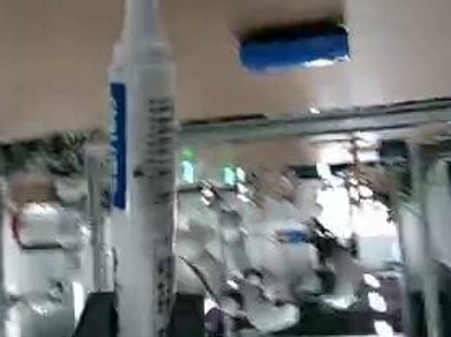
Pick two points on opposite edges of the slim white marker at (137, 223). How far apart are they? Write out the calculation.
Physical span ≈ 1.4 cm
Endpoints: (112, 223), (174, 223)
Span in pixels = 174 - 112 = 62 px
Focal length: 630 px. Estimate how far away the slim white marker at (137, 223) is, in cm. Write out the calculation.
Depth = focal length · physical span / span in pixels = 630 · 1.4 / 62 = 14.2 cm
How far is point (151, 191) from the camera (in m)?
0.140
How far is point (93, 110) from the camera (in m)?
1.059
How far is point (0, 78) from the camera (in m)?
0.745
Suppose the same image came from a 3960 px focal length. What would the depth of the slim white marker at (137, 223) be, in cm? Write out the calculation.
Depth = focal length · physical span / span in pixels = 3960 · 1.4 / 62 = 89.4 cm
